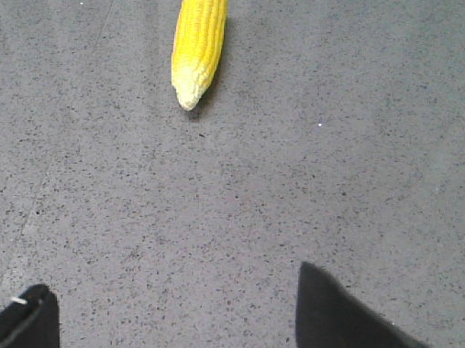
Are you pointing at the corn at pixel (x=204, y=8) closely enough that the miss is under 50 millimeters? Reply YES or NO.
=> NO.
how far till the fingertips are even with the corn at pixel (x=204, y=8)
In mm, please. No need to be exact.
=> Roughly 381 millimeters.
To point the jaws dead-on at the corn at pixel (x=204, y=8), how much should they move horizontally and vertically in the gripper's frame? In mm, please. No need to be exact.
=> 26 millimeters right, then 81 millimeters up.
